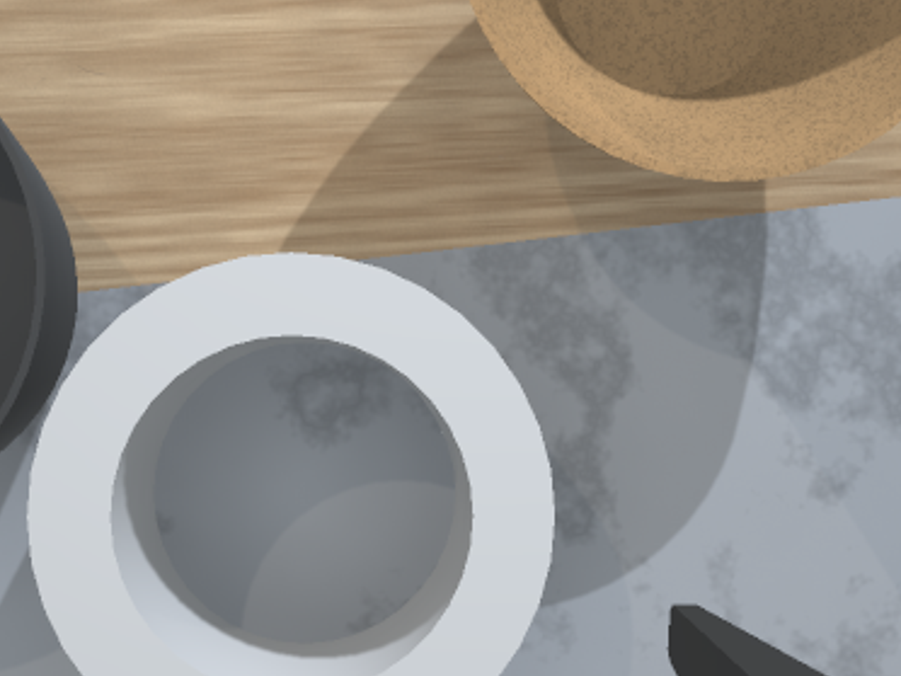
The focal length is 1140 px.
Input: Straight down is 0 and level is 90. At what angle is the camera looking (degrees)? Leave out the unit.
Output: 5
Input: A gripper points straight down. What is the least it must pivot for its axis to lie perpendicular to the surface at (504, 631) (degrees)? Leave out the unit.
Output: 0
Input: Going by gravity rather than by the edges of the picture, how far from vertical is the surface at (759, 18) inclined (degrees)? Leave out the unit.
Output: 90
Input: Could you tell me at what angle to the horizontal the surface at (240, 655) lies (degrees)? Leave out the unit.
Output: 90
